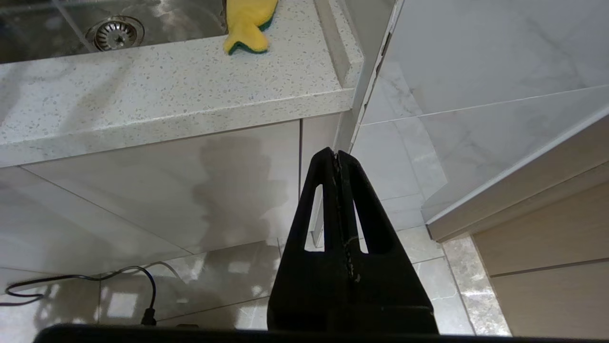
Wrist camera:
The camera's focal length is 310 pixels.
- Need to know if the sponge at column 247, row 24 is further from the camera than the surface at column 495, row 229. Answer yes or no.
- No
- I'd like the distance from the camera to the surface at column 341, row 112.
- 37.4 cm
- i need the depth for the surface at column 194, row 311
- 97.4 cm
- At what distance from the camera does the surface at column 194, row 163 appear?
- 42.3 cm
